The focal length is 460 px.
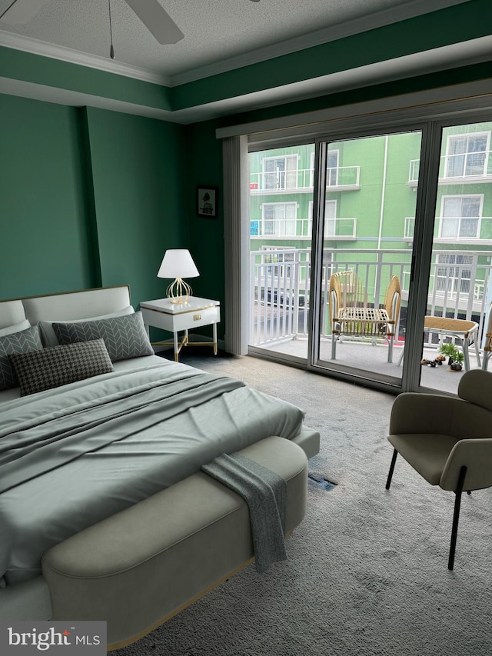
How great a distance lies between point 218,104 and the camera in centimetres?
415

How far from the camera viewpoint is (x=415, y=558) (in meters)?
2.08

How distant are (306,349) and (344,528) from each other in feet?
10.3

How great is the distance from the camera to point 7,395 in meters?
2.79

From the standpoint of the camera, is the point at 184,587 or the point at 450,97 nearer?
the point at 184,587

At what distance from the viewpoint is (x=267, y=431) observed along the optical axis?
2.42 m

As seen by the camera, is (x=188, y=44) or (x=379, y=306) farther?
(x=379, y=306)

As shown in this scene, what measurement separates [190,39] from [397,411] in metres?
3.00

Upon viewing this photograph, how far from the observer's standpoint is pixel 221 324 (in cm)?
521

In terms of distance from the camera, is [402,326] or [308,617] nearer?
[308,617]

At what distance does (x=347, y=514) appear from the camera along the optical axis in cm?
238

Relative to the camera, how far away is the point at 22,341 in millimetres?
2990

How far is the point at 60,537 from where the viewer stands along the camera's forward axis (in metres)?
1.62

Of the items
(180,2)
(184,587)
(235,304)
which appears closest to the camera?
(184,587)

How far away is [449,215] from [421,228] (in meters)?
1.39

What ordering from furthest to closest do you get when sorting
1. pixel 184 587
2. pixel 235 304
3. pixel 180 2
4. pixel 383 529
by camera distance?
pixel 235 304 → pixel 180 2 → pixel 383 529 → pixel 184 587

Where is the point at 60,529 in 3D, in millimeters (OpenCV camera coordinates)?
(-657, 713, 1615)

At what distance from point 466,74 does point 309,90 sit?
1.20 m

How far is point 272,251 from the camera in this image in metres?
5.40

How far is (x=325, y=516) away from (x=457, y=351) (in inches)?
114

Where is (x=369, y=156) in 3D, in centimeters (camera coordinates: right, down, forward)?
(143, -199, 529)

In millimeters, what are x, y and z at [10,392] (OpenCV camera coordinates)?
(-1462, 401, 2832)

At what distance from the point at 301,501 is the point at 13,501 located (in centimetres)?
124
